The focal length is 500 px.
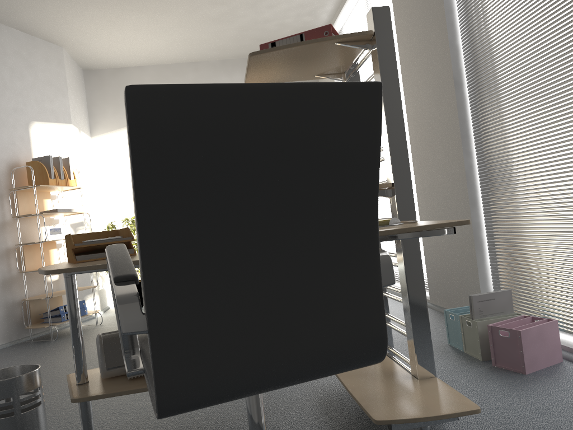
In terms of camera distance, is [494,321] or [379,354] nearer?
[379,354]

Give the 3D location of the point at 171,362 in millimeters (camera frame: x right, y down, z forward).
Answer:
(-206, 264, 890)

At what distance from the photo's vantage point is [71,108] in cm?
551

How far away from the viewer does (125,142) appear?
6298mm

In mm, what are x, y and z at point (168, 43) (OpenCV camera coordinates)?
(-1367, -1975, 5732)

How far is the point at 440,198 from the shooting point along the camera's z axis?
11.3 feet

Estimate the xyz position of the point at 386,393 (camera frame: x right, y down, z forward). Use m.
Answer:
(0.36, 0.64, 1.78)

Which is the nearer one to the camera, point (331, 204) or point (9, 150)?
point (331, 204)

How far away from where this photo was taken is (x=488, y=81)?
282 cm

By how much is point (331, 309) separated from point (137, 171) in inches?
18.3

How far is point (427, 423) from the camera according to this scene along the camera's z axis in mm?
1592

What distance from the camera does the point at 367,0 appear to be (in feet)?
15.0

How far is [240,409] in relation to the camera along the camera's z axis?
217 centimetres

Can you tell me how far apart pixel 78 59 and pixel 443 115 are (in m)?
4.50

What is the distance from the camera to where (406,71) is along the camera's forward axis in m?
3.76

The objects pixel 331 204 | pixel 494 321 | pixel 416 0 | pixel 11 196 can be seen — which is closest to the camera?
pixel 331 204

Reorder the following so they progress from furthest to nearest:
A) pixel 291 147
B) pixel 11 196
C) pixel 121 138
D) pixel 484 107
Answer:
pixel 121 138 → pixel 11 196 → pixel 484 107 → pixel 291 147

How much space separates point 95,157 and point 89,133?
31 centimetres

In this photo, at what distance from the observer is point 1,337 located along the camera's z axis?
4.33m

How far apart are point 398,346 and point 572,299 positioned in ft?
3.07

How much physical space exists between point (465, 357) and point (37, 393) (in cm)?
194

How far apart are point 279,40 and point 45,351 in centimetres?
323
